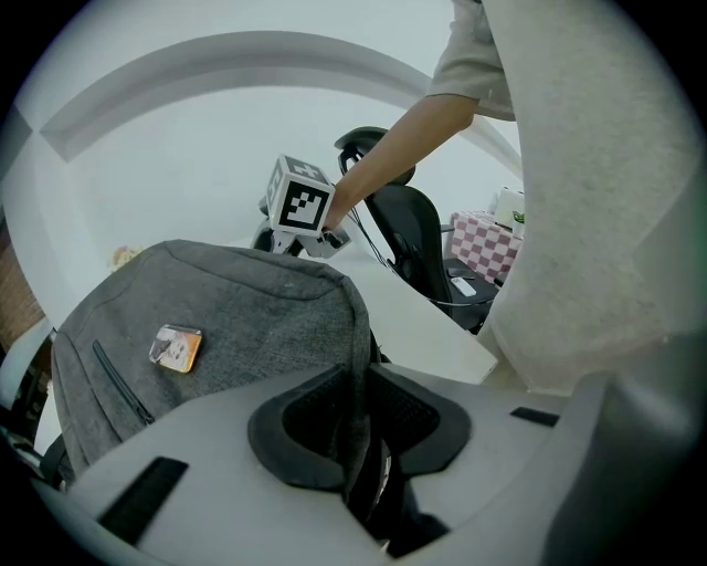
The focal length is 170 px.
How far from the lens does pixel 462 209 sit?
1.206 meters

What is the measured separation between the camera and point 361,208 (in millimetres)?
782

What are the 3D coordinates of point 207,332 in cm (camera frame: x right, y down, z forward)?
(-15.1, 5.0, 13.3)

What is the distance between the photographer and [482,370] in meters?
0.143

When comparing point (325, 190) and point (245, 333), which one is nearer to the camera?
point (245, 333)

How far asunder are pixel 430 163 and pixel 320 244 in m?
1.074

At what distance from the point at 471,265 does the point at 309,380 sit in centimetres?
141.4

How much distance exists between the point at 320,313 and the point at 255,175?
2.219ft

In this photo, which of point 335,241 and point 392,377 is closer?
point 392,377

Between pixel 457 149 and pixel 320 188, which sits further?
pixel 457 149

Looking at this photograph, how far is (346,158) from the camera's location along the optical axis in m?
0.381

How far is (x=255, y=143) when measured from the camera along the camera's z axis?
17.87 inches

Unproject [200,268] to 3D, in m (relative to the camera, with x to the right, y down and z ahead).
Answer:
(-0.193, -0.019, 0.164)

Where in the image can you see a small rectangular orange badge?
(177, 347)

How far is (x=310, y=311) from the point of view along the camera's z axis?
5.77 inches

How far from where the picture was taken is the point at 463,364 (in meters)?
0.152

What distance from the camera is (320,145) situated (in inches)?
22.35

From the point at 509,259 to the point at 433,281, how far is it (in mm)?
961

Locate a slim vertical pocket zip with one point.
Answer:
(123, 386)
